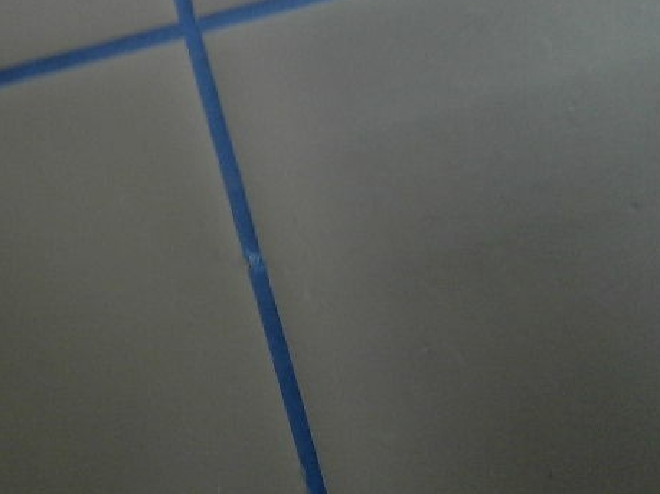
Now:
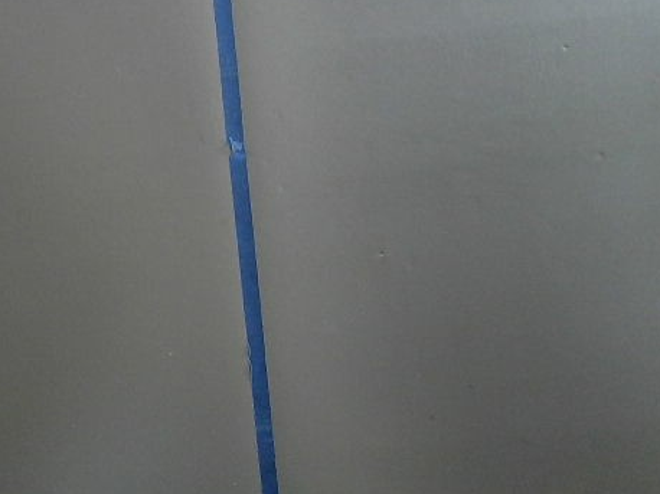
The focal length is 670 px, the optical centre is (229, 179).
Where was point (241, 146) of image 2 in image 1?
[258, 257]
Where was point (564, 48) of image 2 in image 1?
[569, 107]
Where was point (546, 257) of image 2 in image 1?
[599, 325]
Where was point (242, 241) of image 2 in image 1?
[276, 360]
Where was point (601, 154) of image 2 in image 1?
[632, 208]
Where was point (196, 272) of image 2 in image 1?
[233, 401]
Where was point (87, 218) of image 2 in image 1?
[110, 361]
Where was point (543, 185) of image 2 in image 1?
[579, 249]
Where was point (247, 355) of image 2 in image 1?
[302, 483]
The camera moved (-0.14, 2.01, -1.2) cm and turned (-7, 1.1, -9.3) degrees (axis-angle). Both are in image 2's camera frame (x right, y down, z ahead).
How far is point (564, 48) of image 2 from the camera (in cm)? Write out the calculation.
Same point in image 1: (569, 107)
Lens distortion: small
Corrected for the turn = (569, 107) rotated by (7, -1.1, 9.3) degrees = (572, 80)
Shift in y = 80 - 48 = 32 px
Pixels from centre = 80 - 179 = -99 px
Depth = (focal length * move down - pixels from centre * move ahead) / shift = (670 * 2.01 - (-99) * (-1.2)) / 32 = (1346.7 - 118.8) / 32 = 1227.9 / 32 = 38.4 cm
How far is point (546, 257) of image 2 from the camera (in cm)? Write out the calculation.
Same point in image 1: (599, 325)
Lens distortion: small
Corrected for the turn = (599, 325) rotated by (7, -1.1, 9.3) degrees = (553, 295)
Shift in y = 295 - 257 = 38 px
Pixels from centre = 295 - 179 = 116 px
Depth = (focal length * move down - pixels from centre * move ahead) / shift = (670 * 2.01 - 116 * (-1.2)) / 38 = (1346.7 - (-139.2)) / 38 = 1485.9 / 38 = 39.1 cm
